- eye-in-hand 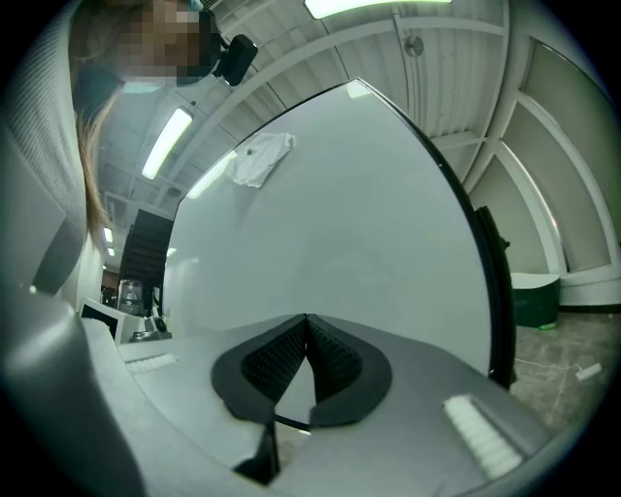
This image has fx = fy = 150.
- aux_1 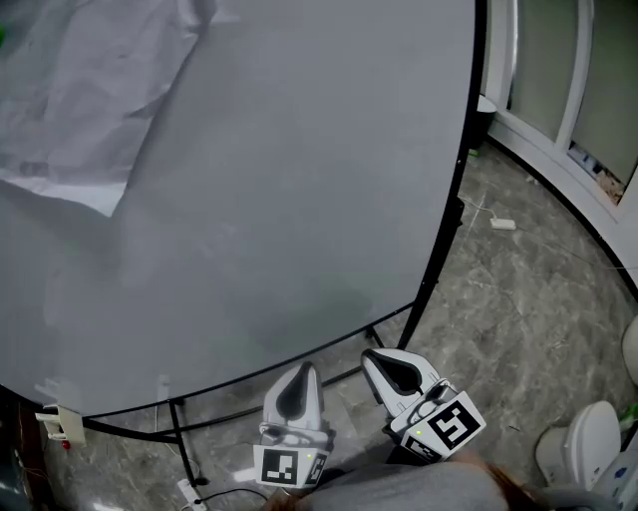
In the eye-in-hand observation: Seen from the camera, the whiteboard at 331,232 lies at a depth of 22 centimeters.
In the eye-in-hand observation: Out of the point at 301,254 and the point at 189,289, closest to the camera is the point at 301,254.
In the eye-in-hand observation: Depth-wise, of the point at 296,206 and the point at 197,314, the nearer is the point at 296,206.
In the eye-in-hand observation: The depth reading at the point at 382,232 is 19 centimeters.
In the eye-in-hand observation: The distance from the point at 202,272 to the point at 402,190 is 53 centimeters.
